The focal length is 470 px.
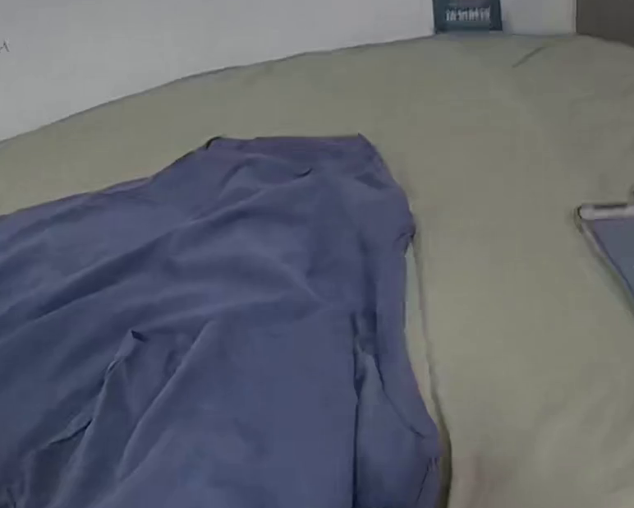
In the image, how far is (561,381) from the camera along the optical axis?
23.0 cm

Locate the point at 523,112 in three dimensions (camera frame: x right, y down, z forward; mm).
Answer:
(248, -182, 525)

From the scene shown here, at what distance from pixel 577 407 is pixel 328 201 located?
0.842ft

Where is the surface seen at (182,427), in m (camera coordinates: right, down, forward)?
(-0.073, 0.089, 0.230)

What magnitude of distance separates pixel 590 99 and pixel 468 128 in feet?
0.631

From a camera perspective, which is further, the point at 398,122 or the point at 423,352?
the point at 398,122

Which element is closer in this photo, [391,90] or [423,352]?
[423,352]

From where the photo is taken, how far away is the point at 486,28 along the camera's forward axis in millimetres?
1075

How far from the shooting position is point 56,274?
15.62 inches

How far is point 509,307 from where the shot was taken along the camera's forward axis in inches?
11.16

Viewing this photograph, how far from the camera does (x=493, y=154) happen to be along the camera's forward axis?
446 millimetres

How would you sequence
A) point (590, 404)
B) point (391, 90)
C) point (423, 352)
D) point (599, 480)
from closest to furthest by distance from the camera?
point (599, 480) → point (590, 404) → point (423, 352) → point (391, 90)

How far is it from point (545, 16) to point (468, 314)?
1.122m

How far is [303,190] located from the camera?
0.409 meters

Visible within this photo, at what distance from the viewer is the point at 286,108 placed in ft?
2.271

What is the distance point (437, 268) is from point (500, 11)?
1.034 meters

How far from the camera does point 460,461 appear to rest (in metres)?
0.208

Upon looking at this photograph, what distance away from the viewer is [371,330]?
0.927ft

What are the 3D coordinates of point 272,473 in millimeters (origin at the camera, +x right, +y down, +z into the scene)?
(-24, 103, 205)

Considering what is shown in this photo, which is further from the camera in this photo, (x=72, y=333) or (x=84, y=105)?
(x=84, y=105)

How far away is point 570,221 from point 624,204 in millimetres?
62

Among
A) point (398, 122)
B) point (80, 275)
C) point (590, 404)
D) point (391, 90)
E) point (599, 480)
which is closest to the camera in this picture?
point (599, 480)

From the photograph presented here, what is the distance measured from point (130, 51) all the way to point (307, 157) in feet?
3.102
